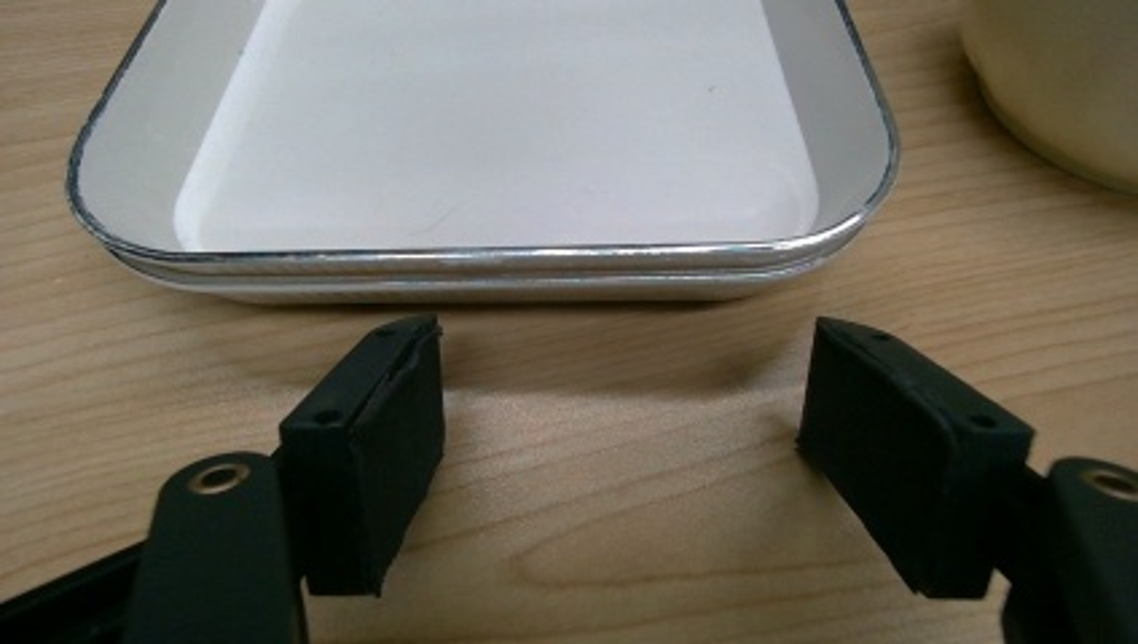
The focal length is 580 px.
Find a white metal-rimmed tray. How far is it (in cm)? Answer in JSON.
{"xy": [385, 151], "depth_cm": 13.6}
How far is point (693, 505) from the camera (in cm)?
9.9
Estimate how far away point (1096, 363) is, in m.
0.113
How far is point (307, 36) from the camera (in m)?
0.157
